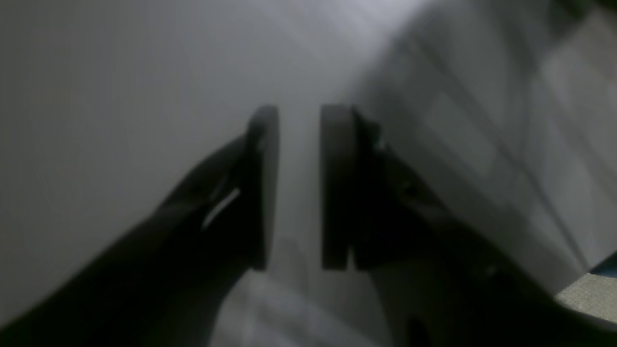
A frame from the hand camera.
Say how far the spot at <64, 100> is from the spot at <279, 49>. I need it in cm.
8.1 cm
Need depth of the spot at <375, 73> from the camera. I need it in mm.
163 mm
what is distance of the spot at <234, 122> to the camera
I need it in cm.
14.8 cm
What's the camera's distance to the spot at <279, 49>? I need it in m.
0.154 m
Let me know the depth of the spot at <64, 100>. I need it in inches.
5.3 in
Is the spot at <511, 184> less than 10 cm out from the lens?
no
